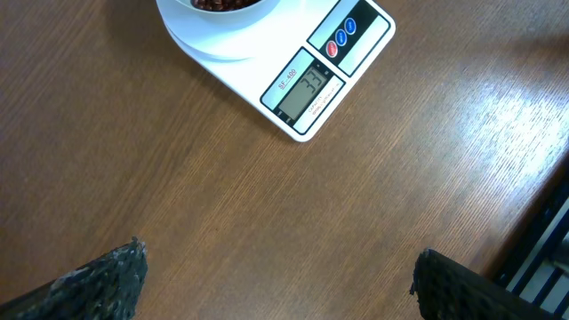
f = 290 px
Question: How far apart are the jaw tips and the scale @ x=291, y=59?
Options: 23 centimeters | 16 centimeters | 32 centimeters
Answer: 23 centimeters

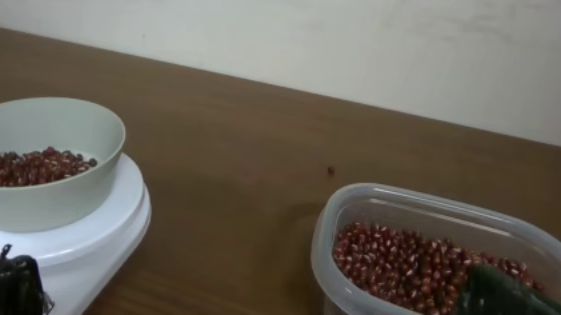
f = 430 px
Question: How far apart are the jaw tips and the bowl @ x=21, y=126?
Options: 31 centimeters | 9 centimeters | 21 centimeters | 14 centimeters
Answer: 31 centimeters

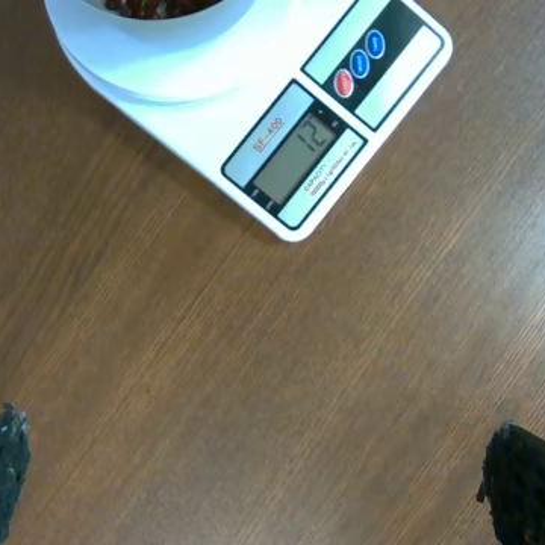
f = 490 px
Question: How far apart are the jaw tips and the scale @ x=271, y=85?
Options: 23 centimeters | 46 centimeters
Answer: 23 centimeters

